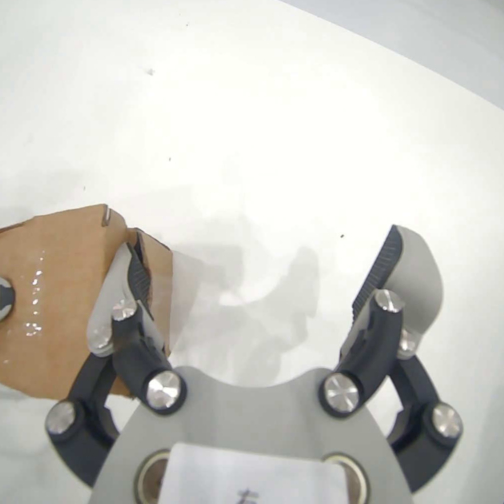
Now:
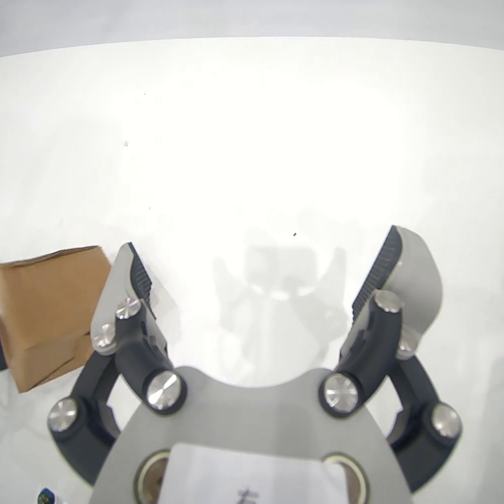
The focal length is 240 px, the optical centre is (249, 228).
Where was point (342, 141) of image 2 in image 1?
[398, 156]
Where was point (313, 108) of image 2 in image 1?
[375, 114]
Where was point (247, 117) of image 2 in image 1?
[308, 96]
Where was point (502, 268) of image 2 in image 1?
out of view
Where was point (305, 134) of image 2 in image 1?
[365, 136]
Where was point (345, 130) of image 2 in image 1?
[402, 146]
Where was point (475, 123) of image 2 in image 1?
[502, 178]
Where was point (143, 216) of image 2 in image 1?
[159, 166]
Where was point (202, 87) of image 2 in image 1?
[261, 45]
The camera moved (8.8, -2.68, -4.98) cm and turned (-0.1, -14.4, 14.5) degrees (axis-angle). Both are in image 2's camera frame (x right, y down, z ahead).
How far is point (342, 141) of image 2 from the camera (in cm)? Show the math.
Same point in image 1: (398, 156)
Lens distortion: small
Corrected for the turn = (398, 156) rotated by (0.1, 14.4, -14.5) degrees = (468, 89)
Parallax in x = 468 - 342 = 126 px
Pixels from centre = 468 - 249 = 219 px
Depth = (focal length · move right - pixels from centre · move ahead) / parallax = (240 · 8.8 - 219 · (-4.98)) / 126 = (2112 - (-1090.62)) / 126 = 3202.62 / 126 = 25.4 cm
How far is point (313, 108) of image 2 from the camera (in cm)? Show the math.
Same point in image 1: (375, 114)
Lens distortion: small
Corrected for the turn = (375, 114) rotated by (0.1, 14.4, -14.5) degrees = (423, 53)
Parallax in x = 423 - 313 = 110 px
Pixels from centre = 423 - 249 = 174 px
Depth = (focal length · move right - pixels from centre · move ahead) / parallax = (240 · 8.8 - 174 · (-4.98)) / 110 = (2112 - (-866.52)) / 110 = 2978.52 / 110 = 27.1 cm
